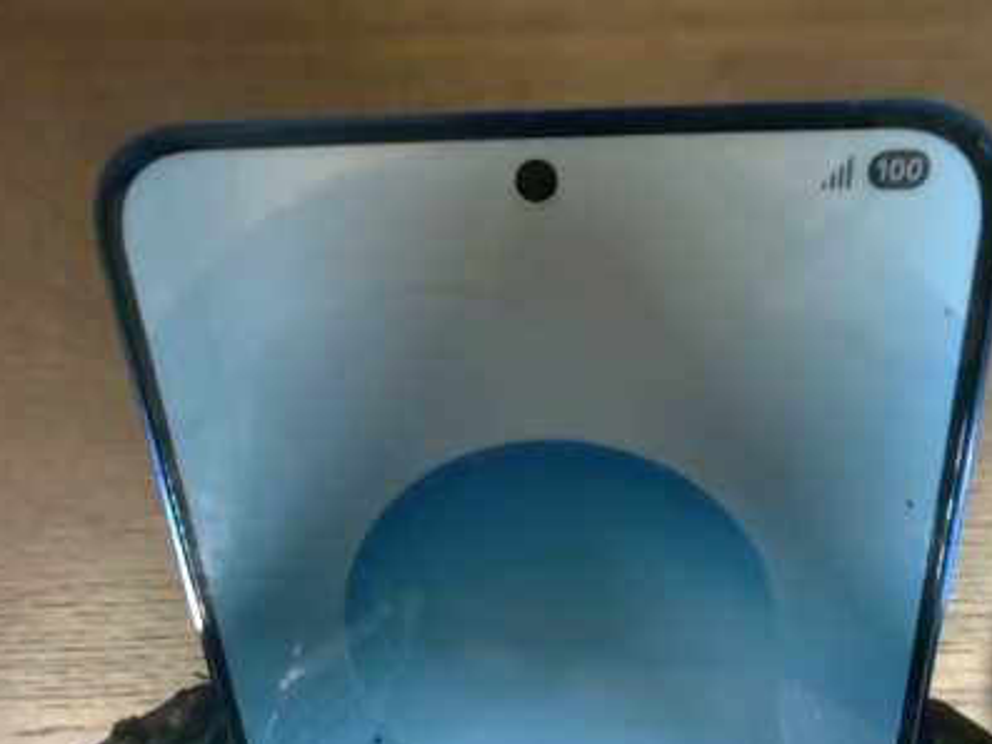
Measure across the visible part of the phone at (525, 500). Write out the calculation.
Real size ≈ 7.5 cm
Edges: (166, 500), (960, 500)
Size in pixels = 960 − 166 = 794 px
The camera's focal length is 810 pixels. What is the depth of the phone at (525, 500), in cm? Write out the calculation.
Distance from the camera = focal length × real size / size in pixels = 810 × 7.5 / 794 = 7.7 cm
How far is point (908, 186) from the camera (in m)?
0.06
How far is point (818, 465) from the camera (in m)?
0.07
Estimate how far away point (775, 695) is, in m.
0.08
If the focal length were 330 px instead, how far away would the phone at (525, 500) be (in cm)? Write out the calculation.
Distance from the camera = focal length × real size / size in pixels = 330 × 7.5 / 794 = 3.1 cm
